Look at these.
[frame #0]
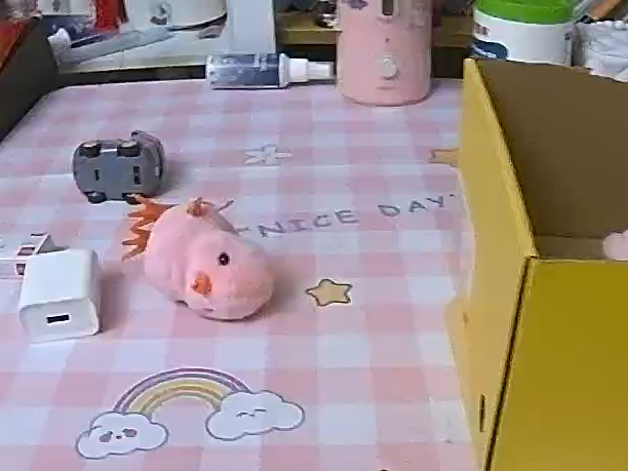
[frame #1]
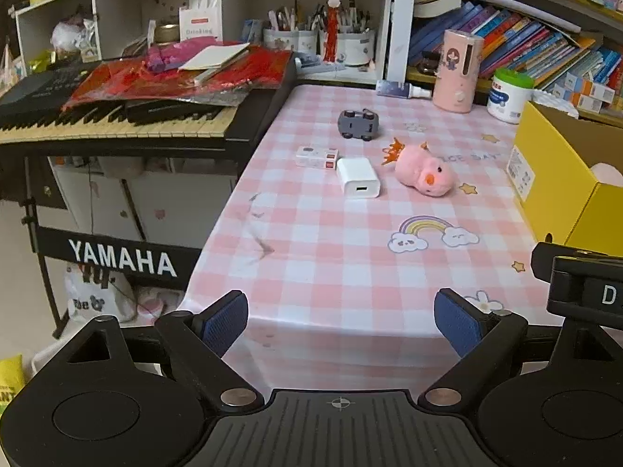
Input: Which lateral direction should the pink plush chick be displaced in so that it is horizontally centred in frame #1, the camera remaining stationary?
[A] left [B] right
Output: [A]
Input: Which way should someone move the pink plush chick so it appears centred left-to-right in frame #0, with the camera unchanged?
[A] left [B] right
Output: [B]
